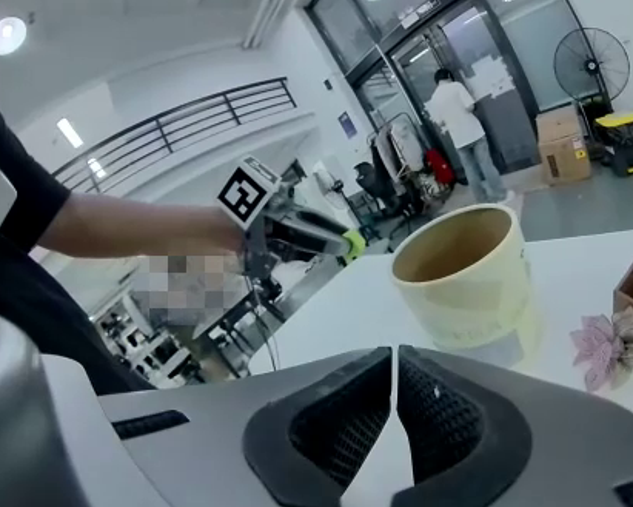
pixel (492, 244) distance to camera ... 0.291 metres
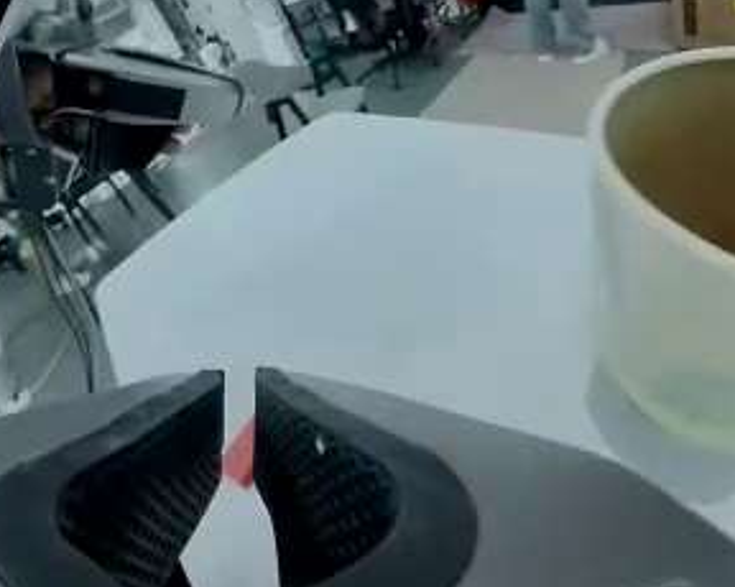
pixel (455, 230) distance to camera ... 0.432 metres
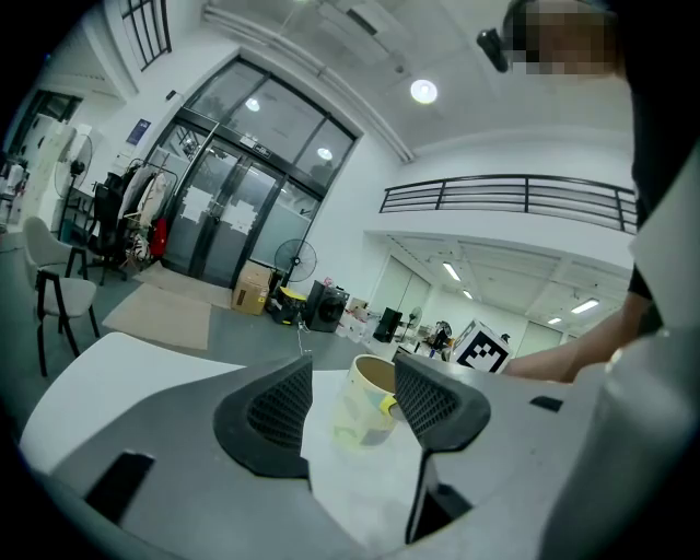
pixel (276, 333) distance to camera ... 2.183 metres
